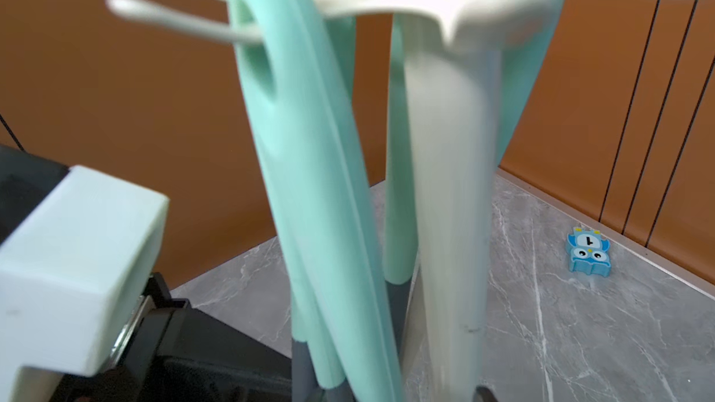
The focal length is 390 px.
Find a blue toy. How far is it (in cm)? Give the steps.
Pixel: (588, 246)
Opposite edges: (586, 273), (591, 229)
Apparent span = sqrt((591 - 586)**2 + (273 - 229)**2) = 44 px
Actual span ~ 6.4 cm
Distance from the camera = focal length * actual span / apparent span = 390 * 6.4 / 44 = 56.7 cm
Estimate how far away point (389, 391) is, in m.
0.098
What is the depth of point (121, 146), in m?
0.495
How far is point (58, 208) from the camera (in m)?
0.080
